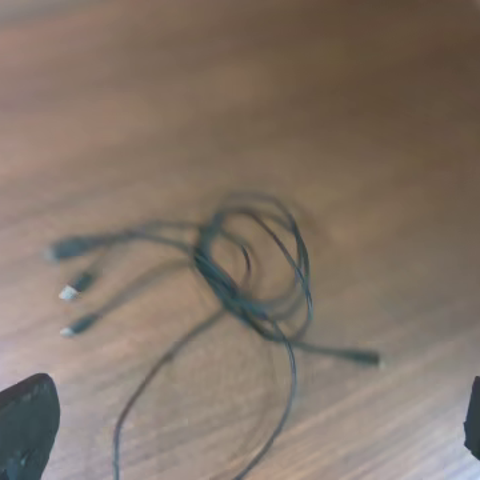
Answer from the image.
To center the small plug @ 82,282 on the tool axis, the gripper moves 17.0 centimeters to the left and 12.5 centimeters down.
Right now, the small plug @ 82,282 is 33.8 centimeters from the gripper tips.
